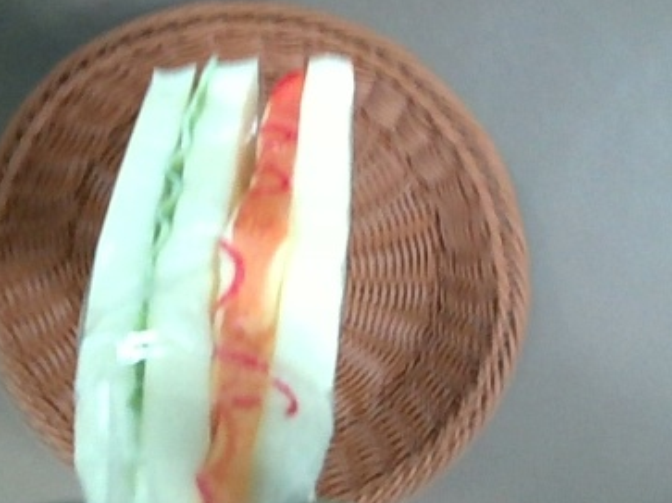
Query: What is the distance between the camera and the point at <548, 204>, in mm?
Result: 416
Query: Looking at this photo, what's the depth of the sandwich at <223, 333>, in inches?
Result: 4.8
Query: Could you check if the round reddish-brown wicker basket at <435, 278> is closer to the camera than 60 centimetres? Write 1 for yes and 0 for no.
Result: 1
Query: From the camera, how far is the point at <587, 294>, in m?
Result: 0.430
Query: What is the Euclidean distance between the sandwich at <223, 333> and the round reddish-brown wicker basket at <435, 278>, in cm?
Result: 30.5
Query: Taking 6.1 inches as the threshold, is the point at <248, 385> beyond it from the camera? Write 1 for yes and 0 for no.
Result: 0
